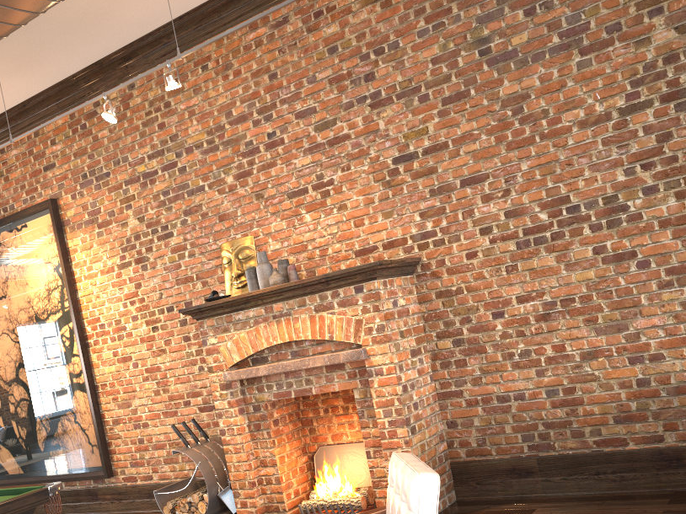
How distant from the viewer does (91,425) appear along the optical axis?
7919mm

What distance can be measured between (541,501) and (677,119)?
271cm

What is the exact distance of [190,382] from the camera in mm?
7148

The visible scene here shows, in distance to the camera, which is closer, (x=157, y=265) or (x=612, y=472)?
(x=612, y=472)

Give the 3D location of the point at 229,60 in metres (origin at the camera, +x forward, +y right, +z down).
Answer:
(6.69, -0.98, -1.69)

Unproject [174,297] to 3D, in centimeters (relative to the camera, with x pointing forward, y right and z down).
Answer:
(720, -161, 39)

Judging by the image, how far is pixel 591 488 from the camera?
5.04m

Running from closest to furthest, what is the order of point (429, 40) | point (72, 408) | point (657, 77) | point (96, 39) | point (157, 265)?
1. point (657, 77)
2. point (429, 40)
3. point (96, 39)
4. point (157, 265)
5. point (72, 408)

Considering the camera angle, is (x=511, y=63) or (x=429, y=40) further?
(x=429, y=40)

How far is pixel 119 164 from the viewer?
7.53m

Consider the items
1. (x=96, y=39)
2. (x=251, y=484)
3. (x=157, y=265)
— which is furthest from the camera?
(x=157, y=265)

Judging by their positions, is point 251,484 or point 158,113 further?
point 158,113

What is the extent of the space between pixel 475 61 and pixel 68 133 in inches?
177

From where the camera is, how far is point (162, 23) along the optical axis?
6797 millimetres

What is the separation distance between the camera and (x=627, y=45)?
4.86 m

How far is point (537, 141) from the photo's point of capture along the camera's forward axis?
5.21 m

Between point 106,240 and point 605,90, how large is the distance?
16.5 ft

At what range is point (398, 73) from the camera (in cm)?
579

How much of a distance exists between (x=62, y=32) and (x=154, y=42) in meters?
0.79

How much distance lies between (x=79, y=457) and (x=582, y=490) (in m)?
5.47

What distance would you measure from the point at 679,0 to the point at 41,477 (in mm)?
7796

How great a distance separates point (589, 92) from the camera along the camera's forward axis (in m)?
5.00

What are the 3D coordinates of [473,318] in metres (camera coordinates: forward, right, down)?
(5.51, 0.97, 0.46)
